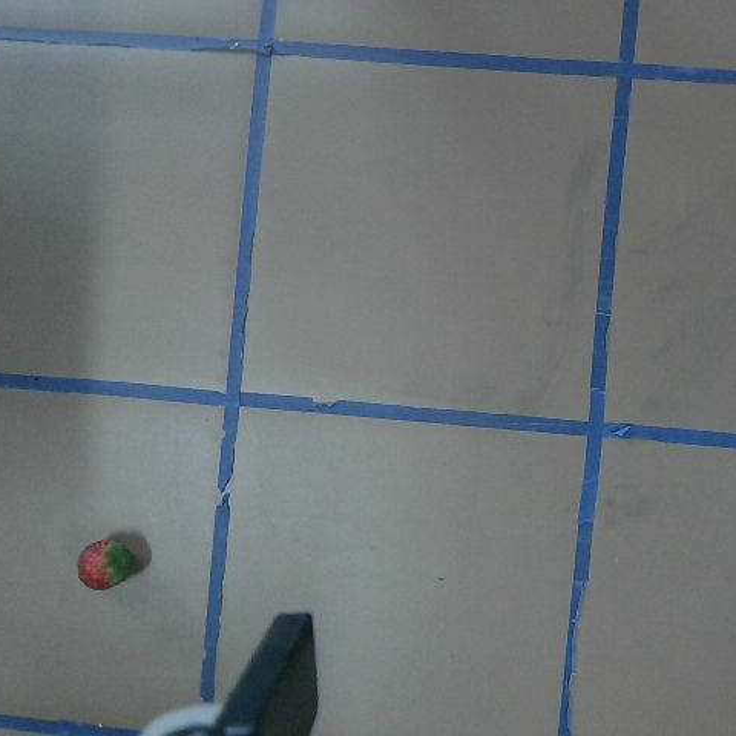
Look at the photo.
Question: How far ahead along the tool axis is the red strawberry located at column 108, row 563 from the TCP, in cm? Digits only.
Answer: 28.7

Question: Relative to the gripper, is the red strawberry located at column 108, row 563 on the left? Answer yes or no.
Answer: yes

